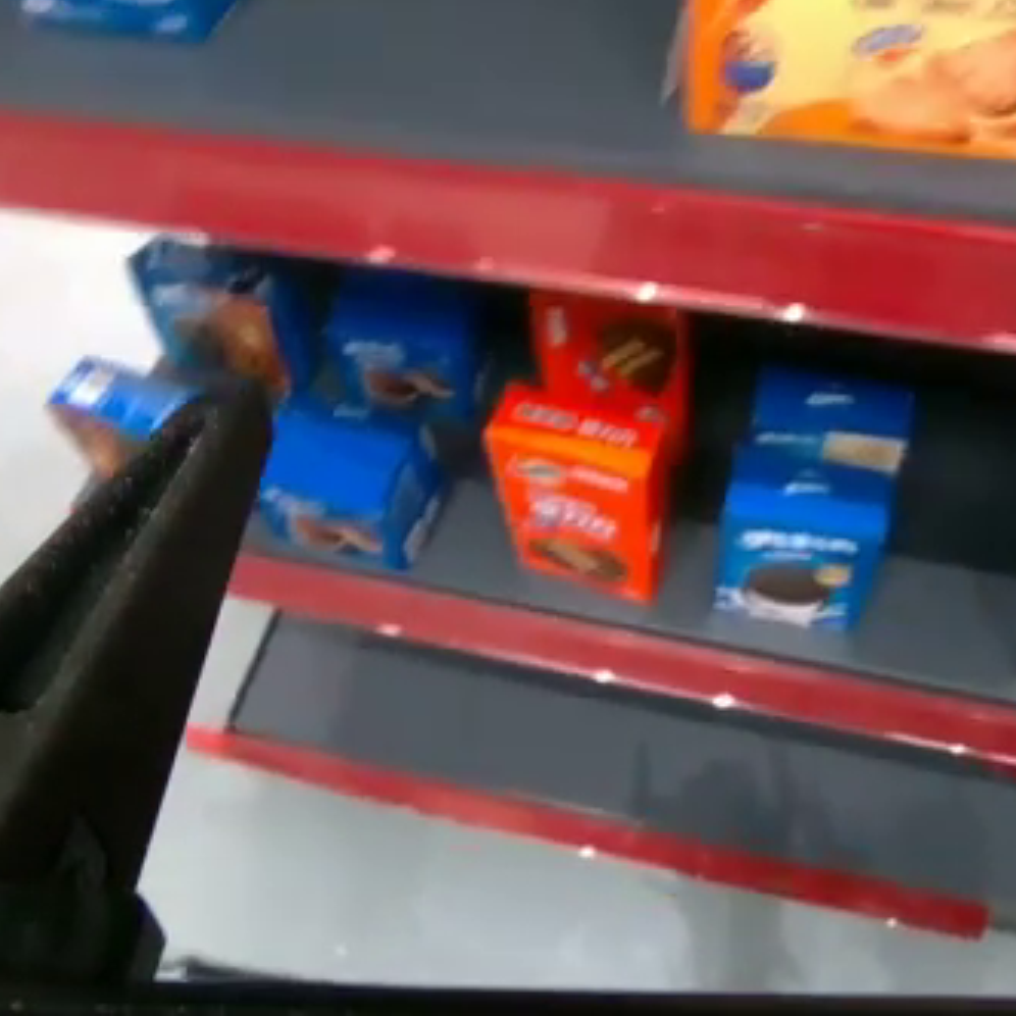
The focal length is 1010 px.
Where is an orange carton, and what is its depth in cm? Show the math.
Position in the image: (573, 454)
Endpoints: (494, 471), (662, 514)
Span in pixels = sqrt((662 - 494)**2 + (514 - 471)**2) = 173 px
True span ~ 10.9 cm
Distance from the camera = focal length * true span / span in pixels = 1010 * 10.9 / 173 = 63.6 cm
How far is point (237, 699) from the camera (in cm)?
116.5
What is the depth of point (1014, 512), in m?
0.733
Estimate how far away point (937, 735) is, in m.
0.698
